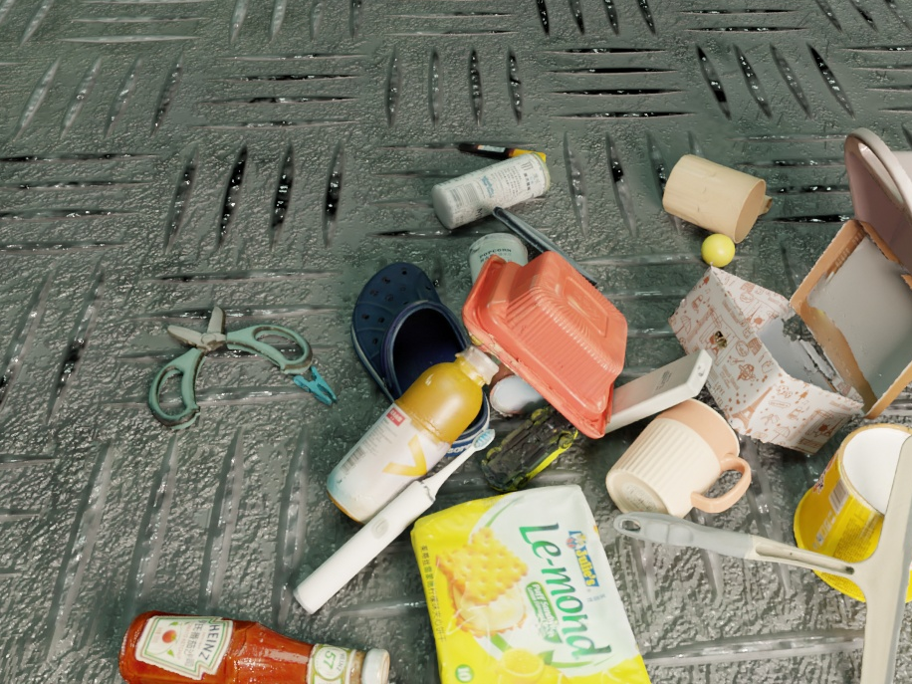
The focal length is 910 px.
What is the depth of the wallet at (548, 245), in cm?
106.6
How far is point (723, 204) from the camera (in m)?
1.12
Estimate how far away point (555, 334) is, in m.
0.85
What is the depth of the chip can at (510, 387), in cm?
99.2
